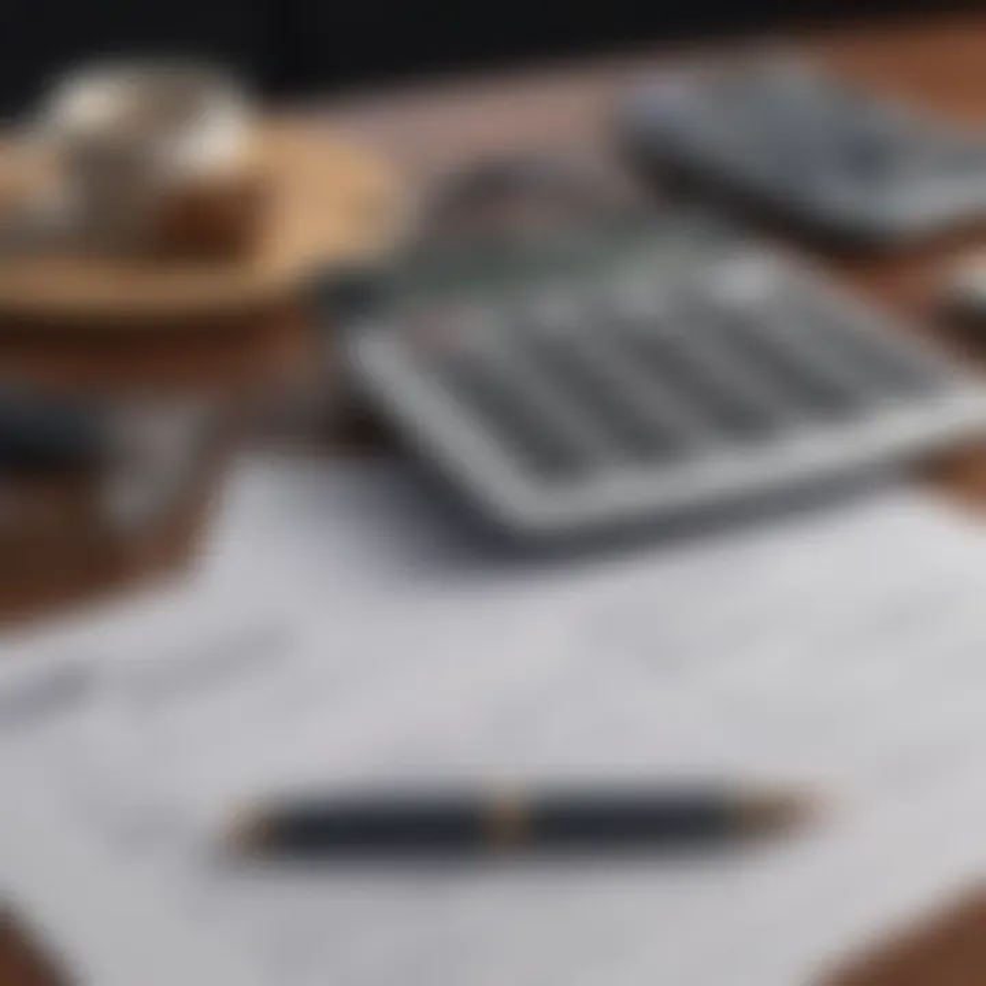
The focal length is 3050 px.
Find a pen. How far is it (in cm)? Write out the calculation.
Pixel: (515, 820)
Endpoints: (228, 833), (811, 812)
Span in pixels = √((811 - 228)² + (833 - 812)²) = 583 px
True span ≈ 14.1 cm
Distance from the camera = focal length × true span / span in pixels = 3050 × 14.1 / 583 = 73.8 cm
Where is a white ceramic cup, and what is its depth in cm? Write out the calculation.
Pixel: (140, 141)
Endpoints: (66, 191), (236, 84)
Span in pixels = √((236 - 66)² + (191 - 84)²) = 201 px
True span ≈ 7.3 cm
Distance from the camera = focal length × true span / span in pixels = 3050 × 7.3 / 201 = 110.8 cm
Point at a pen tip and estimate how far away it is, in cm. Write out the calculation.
Pixel: (778, 811)
Endpoints: (738, 814), (823, 807)
Span in pixels = √((823 - 738)² + (814 - 807)²) = 85 px
True span ≈ 2.1 cm
Distance from the camera = focal length × true span / span in pixels = 3050 × 2.1 / 85 = 75.4 cm
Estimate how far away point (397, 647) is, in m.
0.818
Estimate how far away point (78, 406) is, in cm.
96.7
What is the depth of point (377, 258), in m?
1.106
